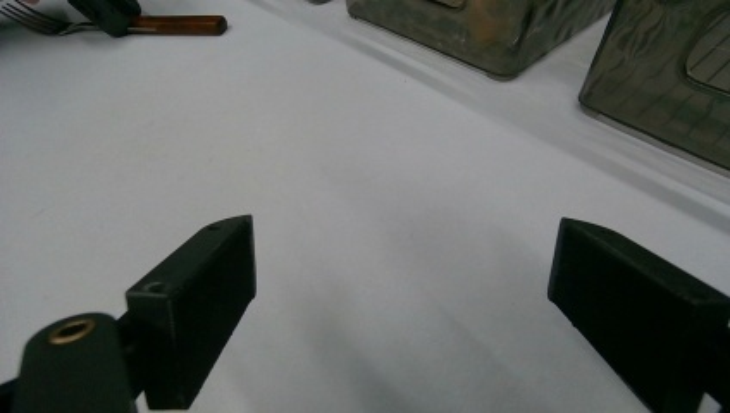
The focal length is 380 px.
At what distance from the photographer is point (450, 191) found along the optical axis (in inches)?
6.62

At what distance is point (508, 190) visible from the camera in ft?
0.542

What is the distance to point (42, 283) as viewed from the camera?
0.527 feet

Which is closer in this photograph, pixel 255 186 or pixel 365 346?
pixel 365 346

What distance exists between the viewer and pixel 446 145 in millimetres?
187

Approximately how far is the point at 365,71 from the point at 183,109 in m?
0.117

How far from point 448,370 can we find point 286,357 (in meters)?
0.055

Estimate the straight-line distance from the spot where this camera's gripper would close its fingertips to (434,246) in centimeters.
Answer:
4.4

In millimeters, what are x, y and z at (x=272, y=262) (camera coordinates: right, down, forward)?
(-38, 23, 154)

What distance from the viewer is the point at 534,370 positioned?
0.118 m

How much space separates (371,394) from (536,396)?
51 mm

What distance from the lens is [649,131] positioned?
0.172 meters

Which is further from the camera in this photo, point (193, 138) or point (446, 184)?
point (193, 138)

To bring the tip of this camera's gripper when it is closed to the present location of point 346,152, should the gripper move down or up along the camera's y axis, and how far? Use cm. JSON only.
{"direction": "up", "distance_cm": 3.4}

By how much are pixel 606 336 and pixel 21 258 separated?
0.747ft

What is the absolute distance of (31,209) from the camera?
19.1cm

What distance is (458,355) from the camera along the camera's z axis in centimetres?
12.4

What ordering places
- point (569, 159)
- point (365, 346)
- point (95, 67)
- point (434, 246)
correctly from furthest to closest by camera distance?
1. point (95, 67)
2. point (569, 159)
3. point (434, 246)
4. point (365, 346)

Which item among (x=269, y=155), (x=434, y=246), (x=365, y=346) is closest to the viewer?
(x=365, y=346)

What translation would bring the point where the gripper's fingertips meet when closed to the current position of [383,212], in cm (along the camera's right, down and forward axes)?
(-0.1, -0.4, 5.2)

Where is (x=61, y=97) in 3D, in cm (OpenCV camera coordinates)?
(-21.3, -7.7, 26.0)

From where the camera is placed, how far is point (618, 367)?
76 millimetres

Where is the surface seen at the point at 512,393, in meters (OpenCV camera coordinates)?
(0.046, 0.058, 0.115)

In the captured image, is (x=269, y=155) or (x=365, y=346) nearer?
(x=365, y=346)

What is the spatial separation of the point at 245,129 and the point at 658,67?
7.87 inches

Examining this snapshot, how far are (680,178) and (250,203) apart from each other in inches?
7.53

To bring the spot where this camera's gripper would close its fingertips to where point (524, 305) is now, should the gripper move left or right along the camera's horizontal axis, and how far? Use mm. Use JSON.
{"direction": "right", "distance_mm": 48}
